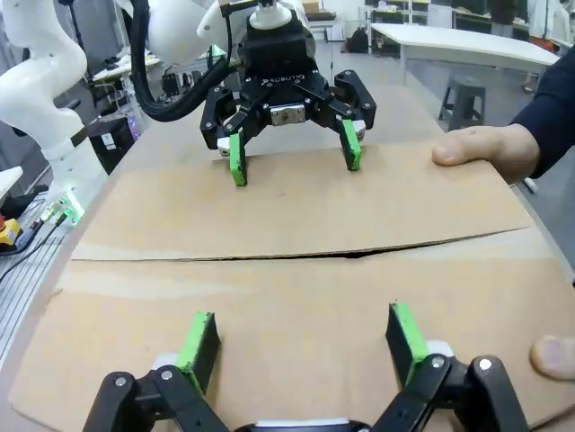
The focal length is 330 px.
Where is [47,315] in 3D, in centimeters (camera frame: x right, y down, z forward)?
(-15.0, 5.7, 15.7)

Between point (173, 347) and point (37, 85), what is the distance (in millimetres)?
618

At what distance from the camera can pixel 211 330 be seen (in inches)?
5.07

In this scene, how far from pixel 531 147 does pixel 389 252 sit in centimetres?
20.6

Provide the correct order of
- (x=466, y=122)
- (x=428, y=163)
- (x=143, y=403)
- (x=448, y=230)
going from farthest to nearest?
(x=466, y=122) > (x=428, y=163) > (x=448, y=230) > (x=143, y=403)

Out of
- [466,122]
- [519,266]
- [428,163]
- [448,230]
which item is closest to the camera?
[519,266]

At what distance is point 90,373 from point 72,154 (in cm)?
59.9

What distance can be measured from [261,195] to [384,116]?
417 mm

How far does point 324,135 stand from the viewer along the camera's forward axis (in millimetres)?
521

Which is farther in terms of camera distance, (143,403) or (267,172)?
(267,172)

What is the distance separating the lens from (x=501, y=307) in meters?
0.13

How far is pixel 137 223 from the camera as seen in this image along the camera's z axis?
0.769 ft

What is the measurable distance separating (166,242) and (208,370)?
11.8cm

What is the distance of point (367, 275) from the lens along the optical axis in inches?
6.29

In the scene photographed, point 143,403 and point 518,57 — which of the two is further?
point 518,57

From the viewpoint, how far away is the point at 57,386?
0.401 ft

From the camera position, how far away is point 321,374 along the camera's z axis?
4.89 inches

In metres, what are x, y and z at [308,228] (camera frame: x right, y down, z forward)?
(0.013, 0.002, 0.209)

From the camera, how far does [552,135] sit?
246 mm

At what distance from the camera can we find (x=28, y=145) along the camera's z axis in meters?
2.69

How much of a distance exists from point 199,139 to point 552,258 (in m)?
0.55

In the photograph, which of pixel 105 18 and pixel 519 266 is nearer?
pixel 519 266

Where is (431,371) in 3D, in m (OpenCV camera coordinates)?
(0.044, 0.045, 0.087)
